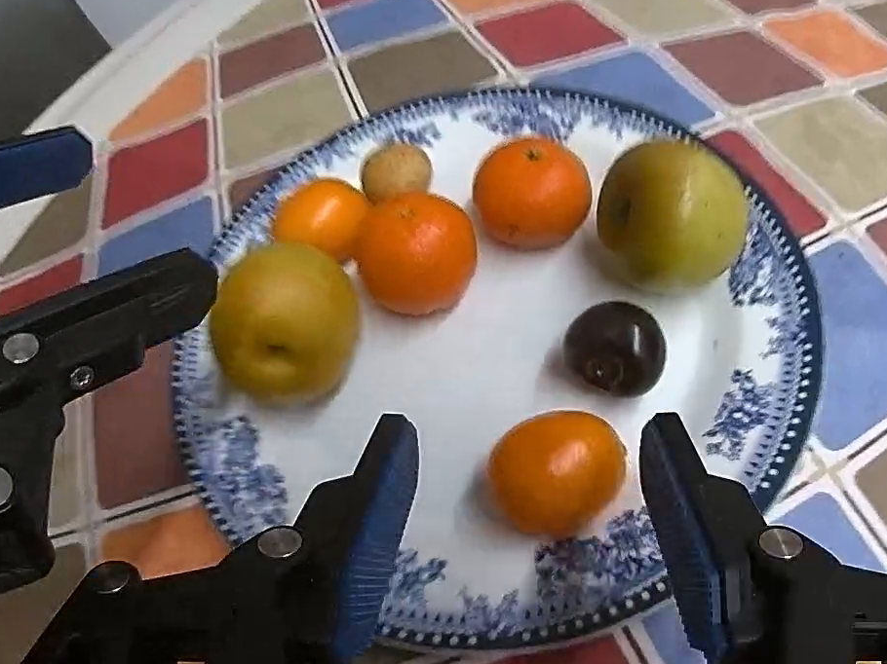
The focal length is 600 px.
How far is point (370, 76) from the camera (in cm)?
30.1
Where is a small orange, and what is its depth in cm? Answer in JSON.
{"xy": [532, 183], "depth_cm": 19.6}
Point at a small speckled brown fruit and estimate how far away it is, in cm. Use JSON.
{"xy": [398, 170], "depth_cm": 21.5}
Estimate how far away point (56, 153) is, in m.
0.13
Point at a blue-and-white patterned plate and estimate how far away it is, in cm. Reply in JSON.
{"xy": [468, 372], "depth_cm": 18.4}
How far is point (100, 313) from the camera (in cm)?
8.8
